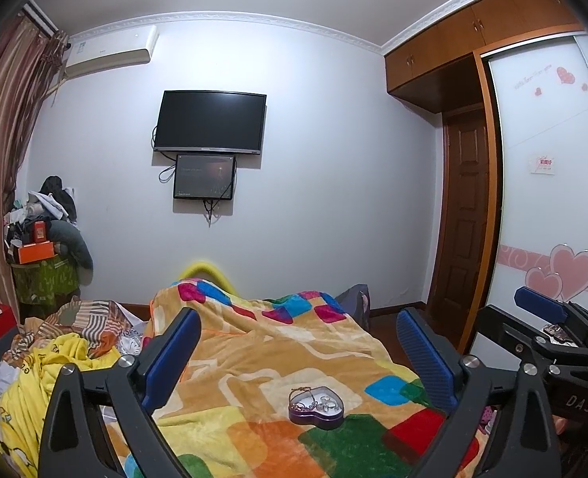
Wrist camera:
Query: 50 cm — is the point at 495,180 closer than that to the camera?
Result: No.
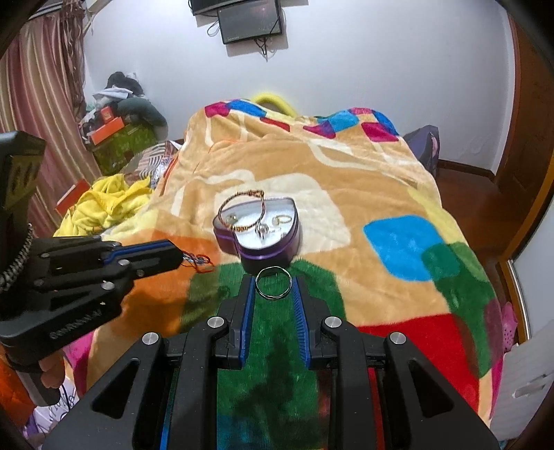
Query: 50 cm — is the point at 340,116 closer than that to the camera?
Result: No.
